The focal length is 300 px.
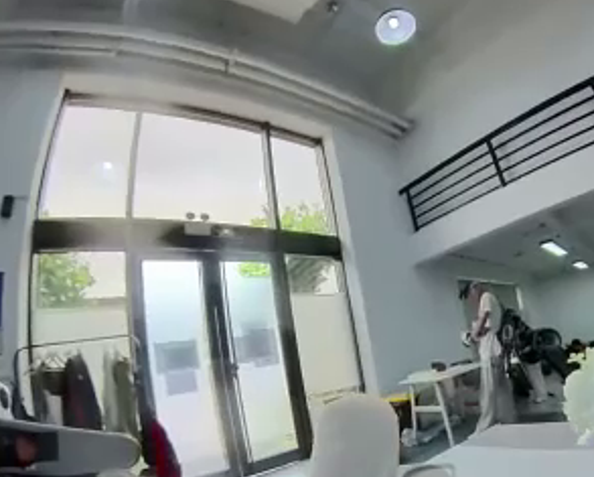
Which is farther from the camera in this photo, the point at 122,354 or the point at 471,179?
the point at 471,179

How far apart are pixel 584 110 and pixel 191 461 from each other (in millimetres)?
5589

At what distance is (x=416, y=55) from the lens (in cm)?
475.5

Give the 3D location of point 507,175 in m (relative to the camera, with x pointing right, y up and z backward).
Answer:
(2.610, 0.950, -3.461)

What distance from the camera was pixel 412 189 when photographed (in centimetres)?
473.1

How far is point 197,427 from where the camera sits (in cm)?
250.7

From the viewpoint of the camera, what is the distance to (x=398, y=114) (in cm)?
512.0

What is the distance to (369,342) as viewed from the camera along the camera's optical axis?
11.392 feet

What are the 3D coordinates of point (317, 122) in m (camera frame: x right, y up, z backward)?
(0.256, 1.654, -4.484)

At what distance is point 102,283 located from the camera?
2727mm

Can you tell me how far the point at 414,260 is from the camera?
435.4 centimetres

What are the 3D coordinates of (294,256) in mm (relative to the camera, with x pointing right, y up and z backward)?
(-28, -216, -3759)

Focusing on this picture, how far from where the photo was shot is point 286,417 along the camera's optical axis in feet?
9.50

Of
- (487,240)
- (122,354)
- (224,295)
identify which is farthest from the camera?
(487,240)

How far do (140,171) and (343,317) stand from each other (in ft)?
9.49

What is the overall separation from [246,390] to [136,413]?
3.798 ft

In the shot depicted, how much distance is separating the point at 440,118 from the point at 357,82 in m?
1.62

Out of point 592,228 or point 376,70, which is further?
point 376,70

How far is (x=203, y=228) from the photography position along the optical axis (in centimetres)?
332.3

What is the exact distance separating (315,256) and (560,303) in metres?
5.53

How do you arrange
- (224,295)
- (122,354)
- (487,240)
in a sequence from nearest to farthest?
(122,354) → (224,295) → (487,240)

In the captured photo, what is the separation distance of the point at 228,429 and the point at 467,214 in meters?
3.84
